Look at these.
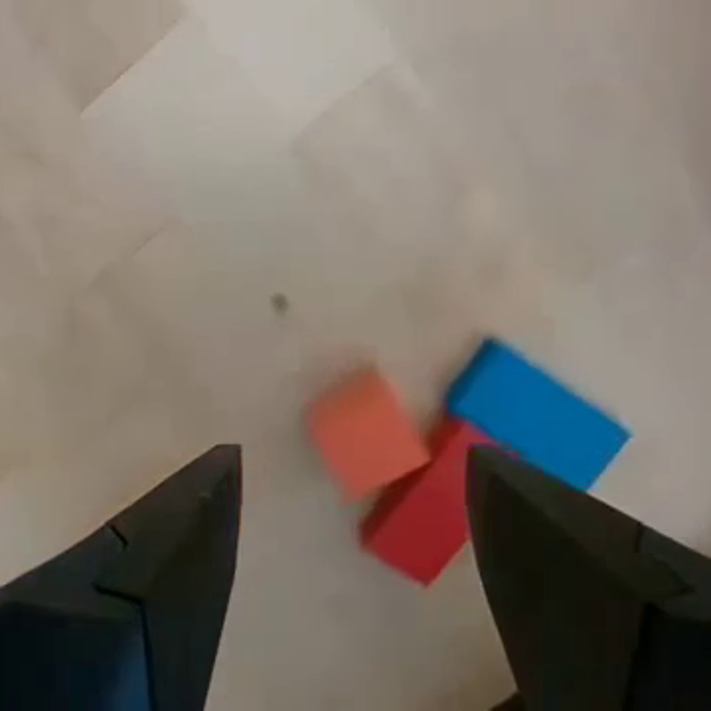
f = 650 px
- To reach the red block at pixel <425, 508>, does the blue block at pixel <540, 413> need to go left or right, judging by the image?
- Left.
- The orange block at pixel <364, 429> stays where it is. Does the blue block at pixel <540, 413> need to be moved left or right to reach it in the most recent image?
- Left.
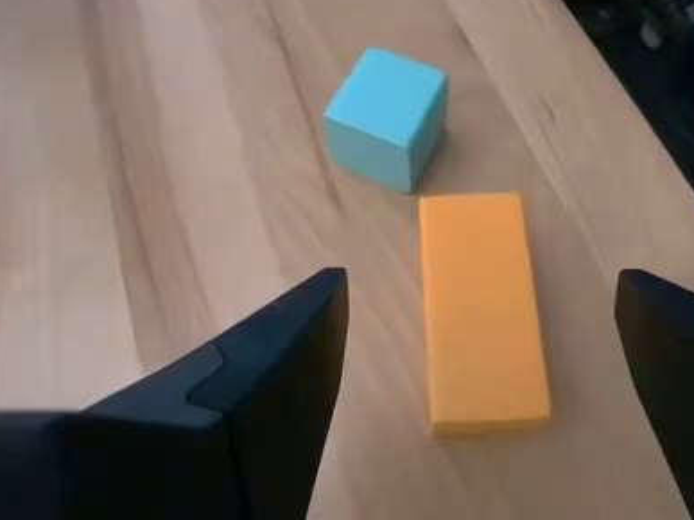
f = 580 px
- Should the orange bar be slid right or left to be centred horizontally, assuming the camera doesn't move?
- Left.
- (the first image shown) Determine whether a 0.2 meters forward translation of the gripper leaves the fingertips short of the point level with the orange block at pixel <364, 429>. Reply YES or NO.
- NO.
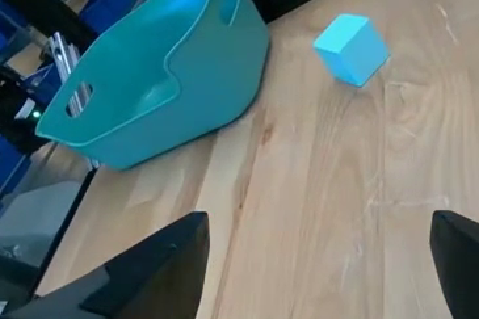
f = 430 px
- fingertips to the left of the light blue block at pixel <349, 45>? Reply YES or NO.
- YES.
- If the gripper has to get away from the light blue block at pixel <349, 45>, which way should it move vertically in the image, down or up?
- Down.
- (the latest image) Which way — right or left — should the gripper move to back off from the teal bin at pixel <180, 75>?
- Right.
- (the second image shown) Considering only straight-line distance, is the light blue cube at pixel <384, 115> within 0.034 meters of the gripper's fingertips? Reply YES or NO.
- NO.
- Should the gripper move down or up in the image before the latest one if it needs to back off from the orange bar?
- Up.
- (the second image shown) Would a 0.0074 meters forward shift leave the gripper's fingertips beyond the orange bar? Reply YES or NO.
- NO.
